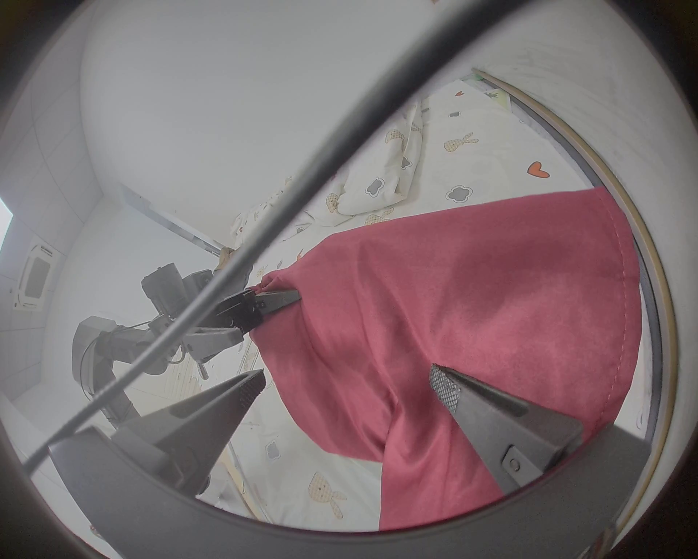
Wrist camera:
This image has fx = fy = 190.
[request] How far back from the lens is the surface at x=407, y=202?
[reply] 360 mm
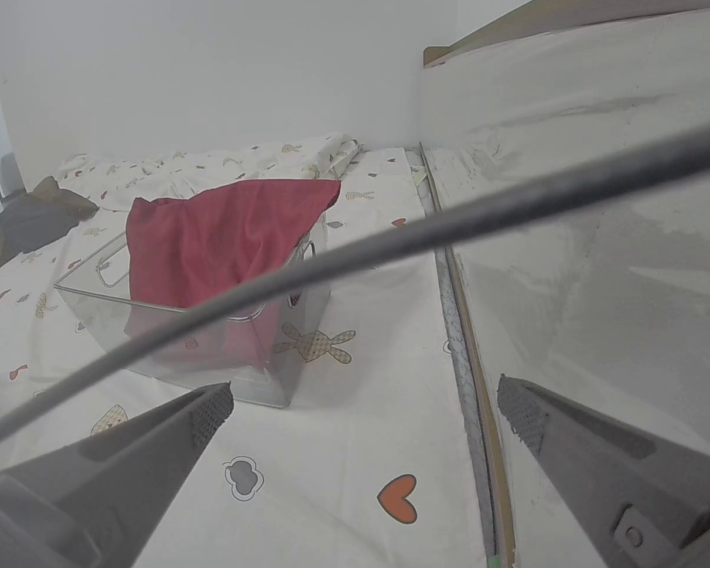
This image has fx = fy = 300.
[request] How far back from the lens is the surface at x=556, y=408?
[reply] 69 mm
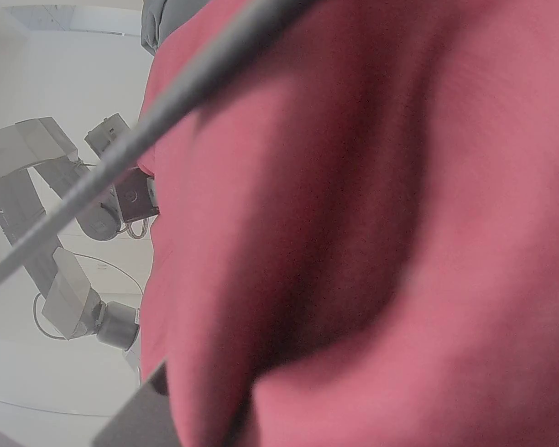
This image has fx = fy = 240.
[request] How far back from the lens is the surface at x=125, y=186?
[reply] 177 mm
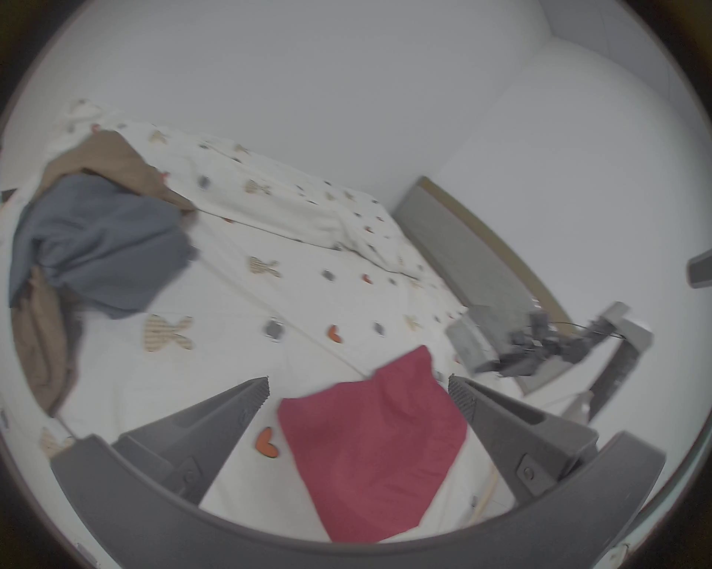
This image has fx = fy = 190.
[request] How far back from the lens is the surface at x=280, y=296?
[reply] 384 mm
